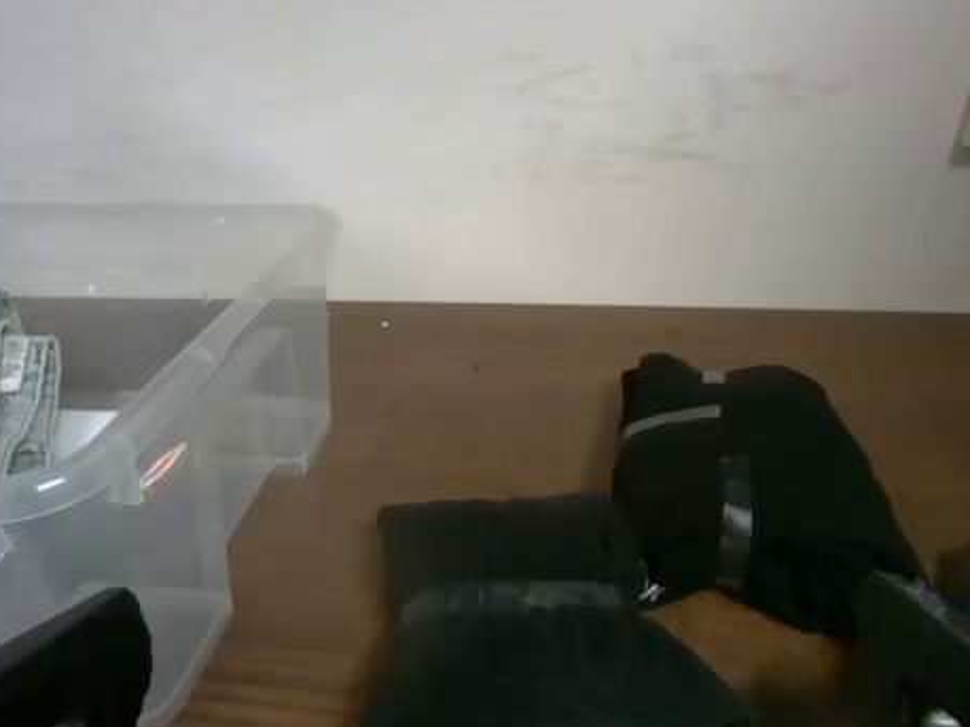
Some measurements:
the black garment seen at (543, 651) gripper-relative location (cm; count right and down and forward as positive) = 2.5, 12.6, 11.5
